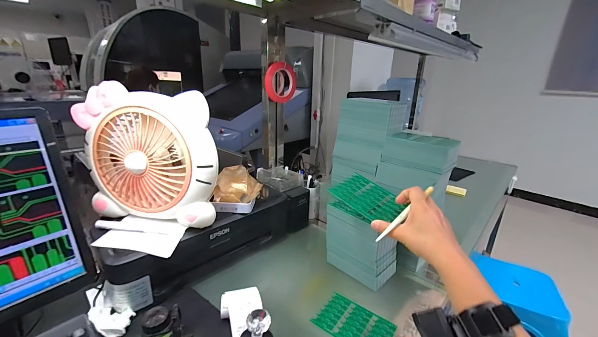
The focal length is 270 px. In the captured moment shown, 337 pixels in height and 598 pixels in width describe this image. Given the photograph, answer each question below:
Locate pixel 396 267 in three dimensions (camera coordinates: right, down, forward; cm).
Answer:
(22.6, 22.9, 61.6)

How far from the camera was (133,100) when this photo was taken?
48.9 cm

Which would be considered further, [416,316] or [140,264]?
[140,264]

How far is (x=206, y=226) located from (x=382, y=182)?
39.3 cm

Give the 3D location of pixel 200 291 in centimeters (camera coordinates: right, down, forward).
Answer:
(-20.5, 25.5, 55.5)

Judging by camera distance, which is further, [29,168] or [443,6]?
[443,6]

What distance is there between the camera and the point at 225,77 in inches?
105.39

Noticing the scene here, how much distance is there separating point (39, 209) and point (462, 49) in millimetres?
1603

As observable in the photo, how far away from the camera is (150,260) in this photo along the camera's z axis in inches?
18.11

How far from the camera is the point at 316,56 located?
185.1cm

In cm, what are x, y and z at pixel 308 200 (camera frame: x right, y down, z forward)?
(2.6, 9.1, 75.8)

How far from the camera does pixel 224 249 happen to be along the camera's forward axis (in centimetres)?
57.7

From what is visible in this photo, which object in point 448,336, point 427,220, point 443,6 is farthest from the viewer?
point 443,6

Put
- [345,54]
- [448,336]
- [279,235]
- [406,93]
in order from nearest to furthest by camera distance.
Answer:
1. [448,336]
2. [279,235]
3. [345,54]
4. [406,93]

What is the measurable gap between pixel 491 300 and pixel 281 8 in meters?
0.796

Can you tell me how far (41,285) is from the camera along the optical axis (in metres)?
0.413

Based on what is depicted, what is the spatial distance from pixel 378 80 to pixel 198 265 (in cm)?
179.6

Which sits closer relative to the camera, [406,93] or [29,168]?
[29,168]

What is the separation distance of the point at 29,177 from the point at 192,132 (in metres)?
0.235

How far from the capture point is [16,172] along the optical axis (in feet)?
1.255

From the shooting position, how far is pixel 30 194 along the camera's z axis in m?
0.395

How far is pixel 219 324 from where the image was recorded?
459 mm

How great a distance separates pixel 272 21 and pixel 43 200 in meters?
0.659
